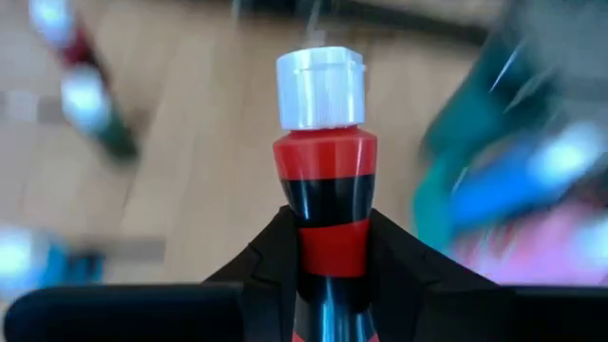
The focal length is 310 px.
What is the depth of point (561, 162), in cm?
21.0
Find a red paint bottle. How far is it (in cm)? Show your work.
Pixel: (326, 152)
Edges: (286, 194), (373, 194)
Apparent size = 373 - 286 = 87 px
True size ≈ 2.6 cm
Depth = focal length · true size / apparent size = 310 · 2.6 / 87 = 9.3 cm
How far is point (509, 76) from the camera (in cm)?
30.8
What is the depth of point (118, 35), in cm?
37.1
